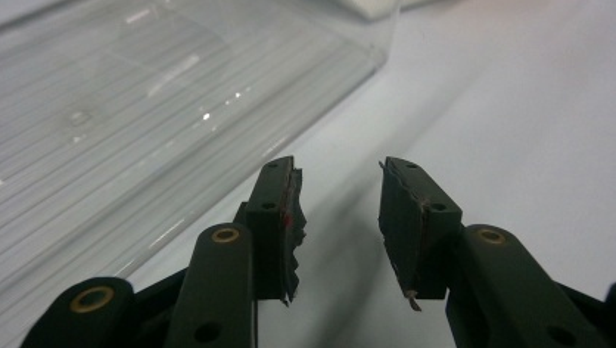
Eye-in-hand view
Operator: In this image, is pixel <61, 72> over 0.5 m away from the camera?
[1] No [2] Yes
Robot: [1] No
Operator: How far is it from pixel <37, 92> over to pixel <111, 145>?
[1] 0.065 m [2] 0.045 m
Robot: [1] 0.065 m
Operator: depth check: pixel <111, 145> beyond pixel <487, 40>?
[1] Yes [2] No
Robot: [2] No
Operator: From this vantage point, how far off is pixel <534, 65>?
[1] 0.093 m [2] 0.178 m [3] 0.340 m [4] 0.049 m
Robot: [2] 0.178 m
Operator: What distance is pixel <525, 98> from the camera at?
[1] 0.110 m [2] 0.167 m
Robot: [2] 0.167 m
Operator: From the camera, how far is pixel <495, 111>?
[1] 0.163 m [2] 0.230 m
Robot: [1] 0.163 m
